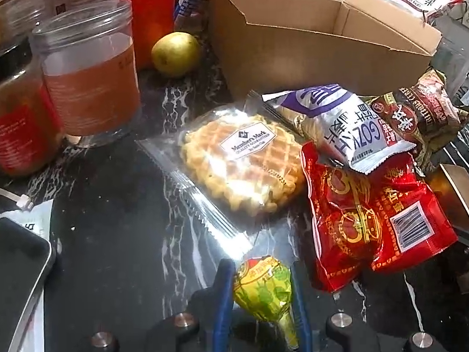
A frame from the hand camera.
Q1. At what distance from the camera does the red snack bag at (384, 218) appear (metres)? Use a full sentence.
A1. The camera sees the red snack bag at (384, 218) at a depth of 0.161 m.

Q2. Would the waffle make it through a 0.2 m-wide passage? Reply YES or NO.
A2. YES

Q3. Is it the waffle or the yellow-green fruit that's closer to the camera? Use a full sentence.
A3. Between the waffle and the yellow-green fruit, the lens is nearest to the waffle.

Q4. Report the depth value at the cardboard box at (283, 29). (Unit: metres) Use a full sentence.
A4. The z-distance from the camera to the cardboard box at (283, 29) is 0.191 m.

